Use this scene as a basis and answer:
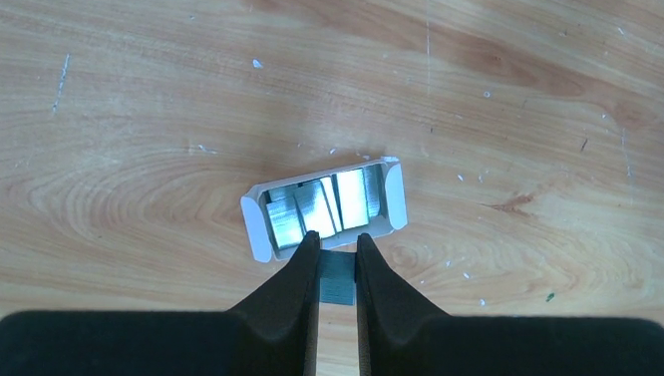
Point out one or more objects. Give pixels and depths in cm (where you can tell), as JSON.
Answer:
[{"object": "staples", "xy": [338, 289]}, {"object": "white tray", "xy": [254, 229], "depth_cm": 17.6}]

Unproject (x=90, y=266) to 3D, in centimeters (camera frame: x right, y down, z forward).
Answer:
(-10.0, 3.3, 17.9)

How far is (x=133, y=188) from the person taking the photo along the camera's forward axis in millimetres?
173

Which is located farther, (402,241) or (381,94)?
(402,241)

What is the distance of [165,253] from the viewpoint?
18.4 centimetres

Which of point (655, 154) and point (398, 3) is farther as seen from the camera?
point (655, 154)

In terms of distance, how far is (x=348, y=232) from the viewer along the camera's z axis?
18.9cm

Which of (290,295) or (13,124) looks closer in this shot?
(290,295)

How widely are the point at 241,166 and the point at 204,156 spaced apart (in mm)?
15

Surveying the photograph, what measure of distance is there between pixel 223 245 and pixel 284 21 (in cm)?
9.7

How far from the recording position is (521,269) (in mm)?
231

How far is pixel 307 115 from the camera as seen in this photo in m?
0.180

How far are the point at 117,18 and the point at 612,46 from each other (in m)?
0.218

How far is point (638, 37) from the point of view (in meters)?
0.205

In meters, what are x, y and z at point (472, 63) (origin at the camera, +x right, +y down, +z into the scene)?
(0.062, -0.055, 0.190)

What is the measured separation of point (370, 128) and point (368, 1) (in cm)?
5.1

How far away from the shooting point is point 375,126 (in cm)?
18.8

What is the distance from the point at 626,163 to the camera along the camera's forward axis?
8.90 inches
